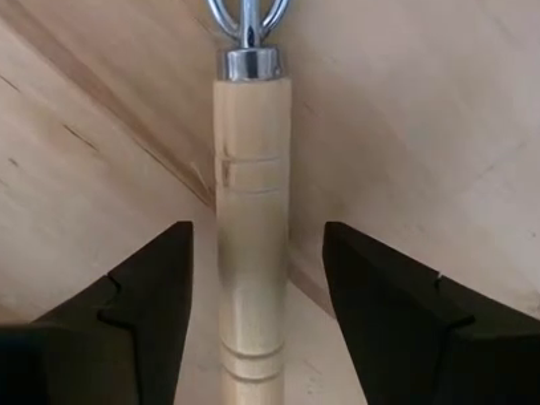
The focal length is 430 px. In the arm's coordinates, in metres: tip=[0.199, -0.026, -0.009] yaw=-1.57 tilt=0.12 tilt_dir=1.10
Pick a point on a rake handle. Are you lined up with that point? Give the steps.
Rake handle: at (248, 219)
Spot straight below the gripper: (262, 244)
Offset right in the image ≈ -0.003 m
Offset up in the image ≈ 0.010 m
Image right, in the arm's axes = (cos(yaw), sin(yaw)) = (cos(-1.57), sin(-1.57)) = (0.001, -1.000)
Image up, in the arm's axes = (-sin(yaw), cos(yaw)) = (1.000, 0.001)
Move = offset right · image right + offset up · image up = -0.003 · (0.001, -1.000) + 0.010 · (1.000, 0.001) = (0.010, 0.003) m
Target = tip + move = (0.199, -0.026) + (0.010, 0.003) = (0.209, -0.023) m
Distance to move = √(0.010² + 0.003²) = 0.010 m
Lined up (within 0.02 m)? 0.010 < 0.02, so yes
